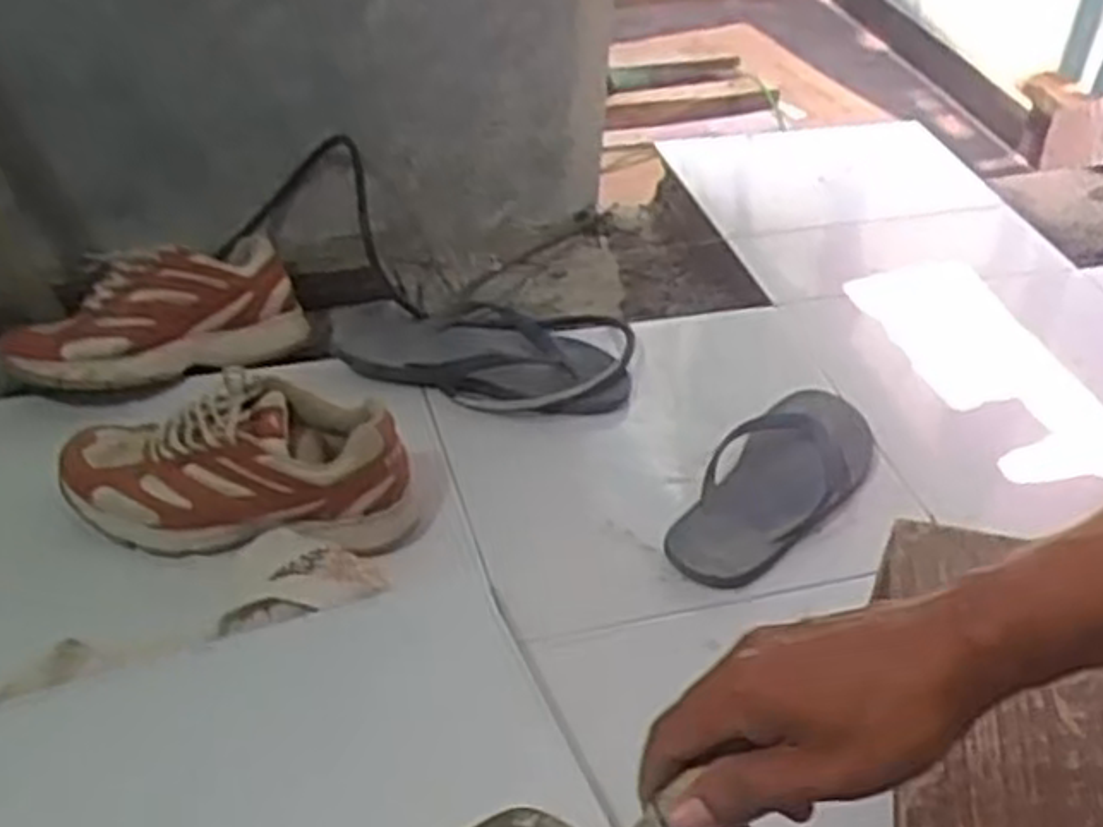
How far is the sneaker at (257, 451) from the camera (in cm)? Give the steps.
Edge pixels: (56, 468), (412, 463)
Actual size across the view ~ 28.6 cm
Size in the image = sqrt((412 - 56)**2 + (468 - 463)**2) = 356 px
Focal length ~ 1170 px
Depth = focal length * actual size / size in the image = 1170 * 28.6 / 356 = 94.0 cm
